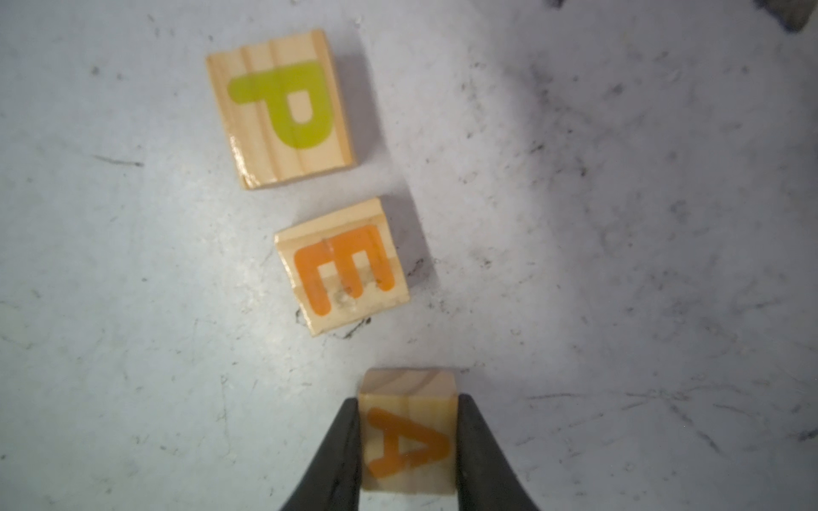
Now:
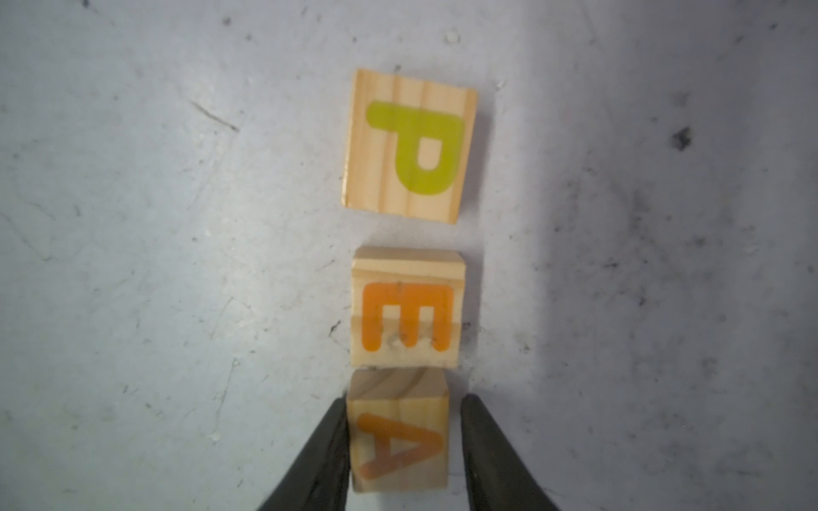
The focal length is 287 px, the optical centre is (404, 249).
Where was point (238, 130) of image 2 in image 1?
[143, 165]
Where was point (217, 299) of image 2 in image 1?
[184, 327]
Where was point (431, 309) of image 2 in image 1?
[363, 253]
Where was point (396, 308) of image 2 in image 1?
[331, 265]
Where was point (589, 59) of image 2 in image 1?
out of view
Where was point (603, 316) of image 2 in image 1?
[550, 201]
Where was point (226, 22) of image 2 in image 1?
[95, 71]
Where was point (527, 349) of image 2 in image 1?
[488, 263]
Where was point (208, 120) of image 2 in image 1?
[114, 167]
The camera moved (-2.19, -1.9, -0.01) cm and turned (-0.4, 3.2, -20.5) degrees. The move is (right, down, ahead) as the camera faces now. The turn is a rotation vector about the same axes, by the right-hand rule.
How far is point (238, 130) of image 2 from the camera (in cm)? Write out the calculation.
Same point in image 1: (143, 165)
Lens distortion: small, but non-square pixels can throw off triangulation
Estimated depth ≈ 8.0 cm
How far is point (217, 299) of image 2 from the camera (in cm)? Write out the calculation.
Same point in image 1: (184, 327)
Lens distortion: small
With the camera's turn undone = (184, 327) rotated by (0.4, -3.2, 20.5) degrees = (144, 240)
Shift in x = 144 - 217 = -73 px
Pixels from centre = 144 - 404 = -260 px
Depth = (focal length × move right - pixels from centre × move ahead) / shift = (287 × (-2.19) - (-260) × (-0.01)) / (-73) = (-628.53 - 2.6) / (-73) = -631.13 / (-73) = 8.6 cm
